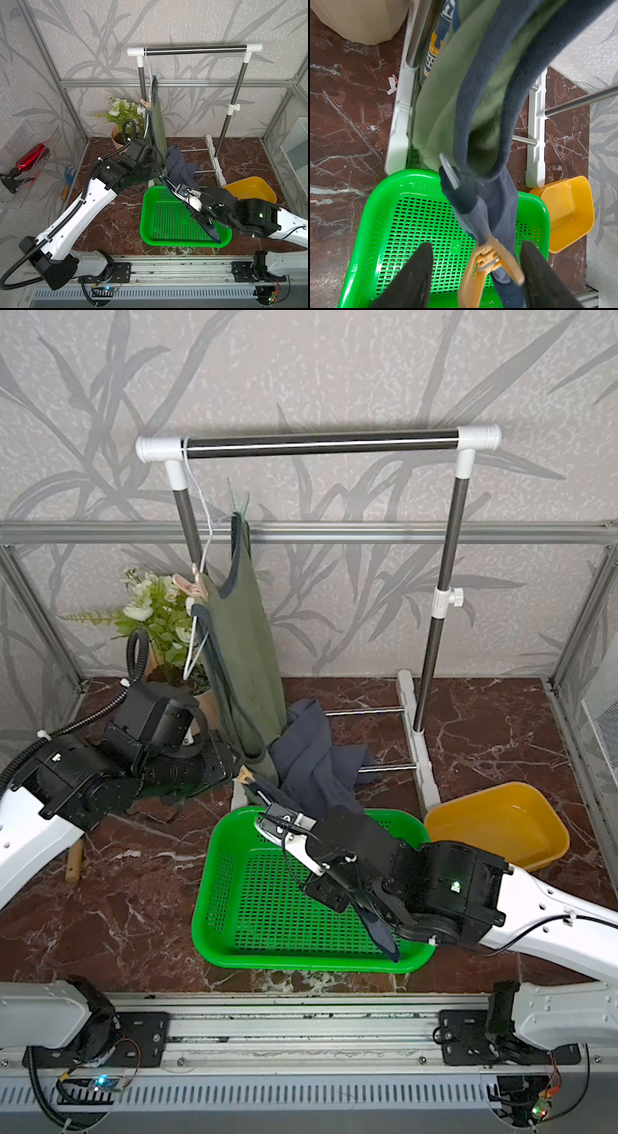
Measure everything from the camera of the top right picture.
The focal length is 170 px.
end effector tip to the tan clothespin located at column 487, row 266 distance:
1.8 centimeters
